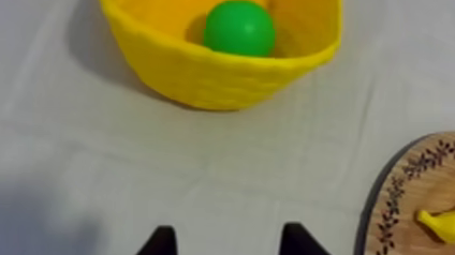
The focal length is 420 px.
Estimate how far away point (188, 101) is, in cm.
36.6
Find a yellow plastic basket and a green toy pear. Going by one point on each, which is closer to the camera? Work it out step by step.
Yellow plastic basket: pixel (217, 77), depth ≈ 30.7 cm
Green toy pear: pixel (238, 27), depth ≈ 35.2 cm
Comparison: 30.7 < 35.2
Closer: yellow plastic basket
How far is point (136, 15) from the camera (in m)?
0.37
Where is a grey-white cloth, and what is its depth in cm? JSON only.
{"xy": [24, 153], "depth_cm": 34.9}
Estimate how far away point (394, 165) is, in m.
0.40
